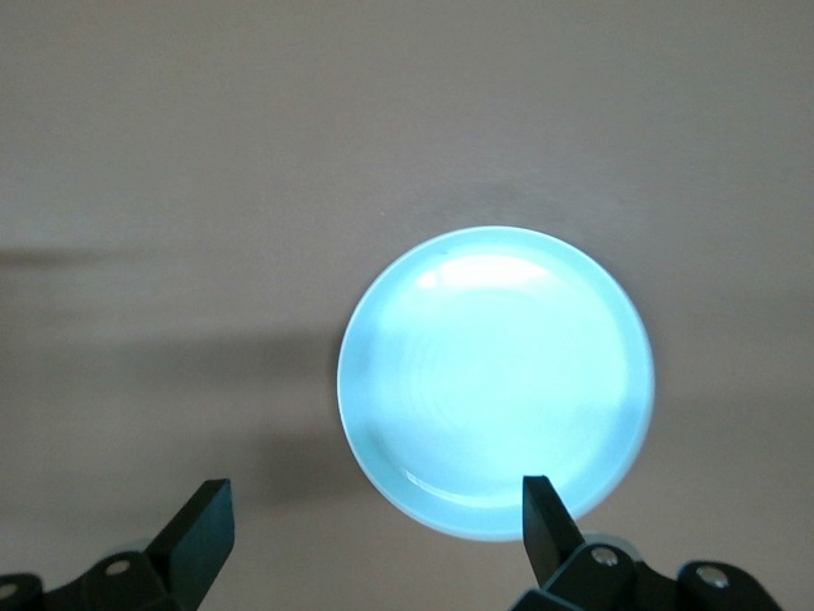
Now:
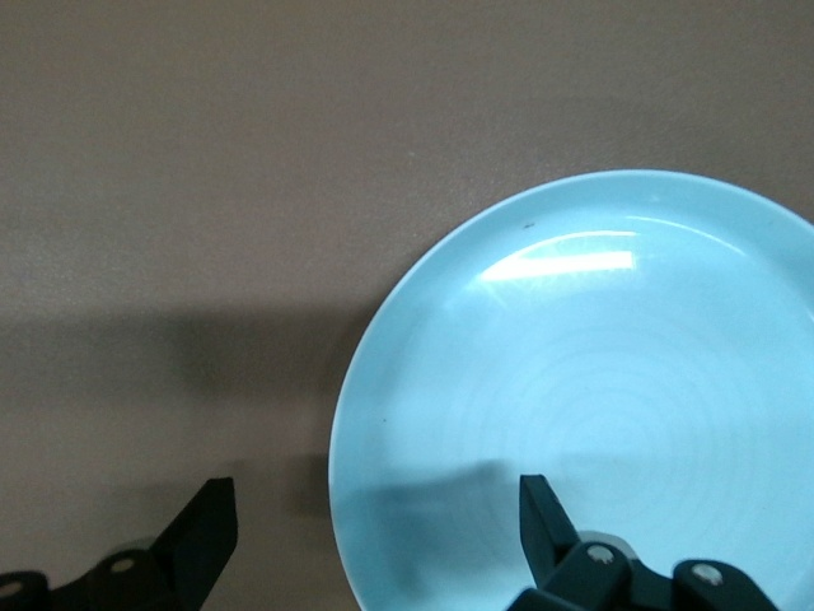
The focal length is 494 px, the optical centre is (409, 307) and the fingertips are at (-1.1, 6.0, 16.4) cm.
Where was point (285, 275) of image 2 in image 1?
[313, 279]
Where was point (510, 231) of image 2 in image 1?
[435, 256]
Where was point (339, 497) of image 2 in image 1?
[350, 429]
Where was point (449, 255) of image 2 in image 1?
[401, 269]
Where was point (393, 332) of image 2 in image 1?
[369, 317]
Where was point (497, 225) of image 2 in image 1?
[428, 253]
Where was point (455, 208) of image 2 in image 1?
[405, 243]
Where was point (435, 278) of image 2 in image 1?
[393, 281]
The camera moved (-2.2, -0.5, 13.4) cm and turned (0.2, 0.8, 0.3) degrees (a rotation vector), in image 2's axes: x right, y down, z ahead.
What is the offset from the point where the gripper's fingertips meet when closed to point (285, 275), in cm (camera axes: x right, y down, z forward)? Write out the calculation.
Match in image 1: (313, 279)
Lens distortion: small, but the shift is too small to rely on once the turn is undone
Estimated depth ~ 16.1 cm
Right of the camera = (x - centre x) * depth / focal length = (285 - 409) * 16.1 / 494 = -4.0 cm
Down from the camera = (y - centre y) * depth / focal length = (275 - 307) * 16.1 / 494 = -1.0 cm
From the fingertips = (right, down, depth) - fingertips = (-4.0, -1.0, 16.1) - (-1.1, 6.0, 16.4) = (-2.9, -7.0, -0.3) cm
If I closed now, would that point be between the fingertips? no
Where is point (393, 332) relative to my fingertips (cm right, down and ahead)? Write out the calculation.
Match in image 1: (369, 317)
Lens distortion: small, but the shift is too small to rely on once the turn is undone
Estimated depth ~ 15.1 cm
Right of the camera = (x - centre x) * depth / focal length = (393 - 409) * 15.1 / 494 = -0.5 cm
Down from the camera = (y - centre y) * depth / focal length = (332 - 307) * 15.1 / 494 = 0.8 cm
From the fingertips = (right, down, depth) - fingertips = (-0.5, 0.8, 15.1) - (-1.1, 6.0, 16.4) = (0.6, -5.2, -1.3) cm
If I closed now, would that point be between the fingertips? no
